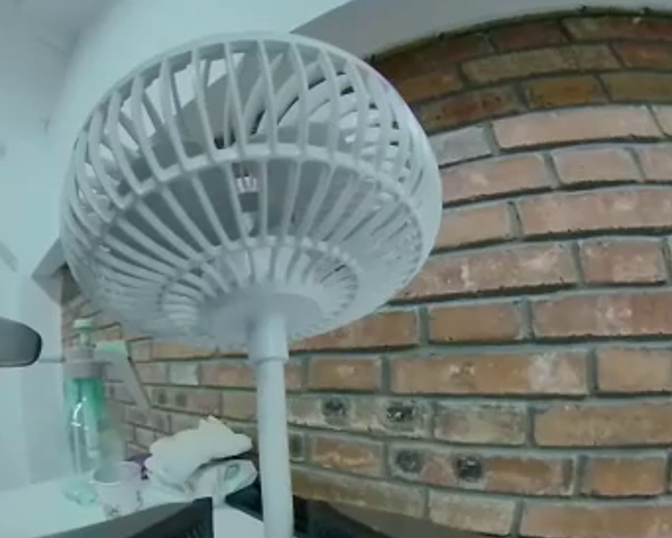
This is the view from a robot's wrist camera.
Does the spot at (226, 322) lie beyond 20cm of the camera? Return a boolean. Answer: false
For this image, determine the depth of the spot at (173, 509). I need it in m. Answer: Depth: 0.067m.
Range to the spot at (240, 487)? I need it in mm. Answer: The depth is 364mm.
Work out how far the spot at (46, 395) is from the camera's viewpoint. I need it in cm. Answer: The camera is 79.5cm from the spot at (46, 395).
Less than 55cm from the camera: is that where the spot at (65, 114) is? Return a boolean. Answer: false
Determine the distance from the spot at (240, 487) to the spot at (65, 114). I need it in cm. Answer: I'd say 161.3cm.
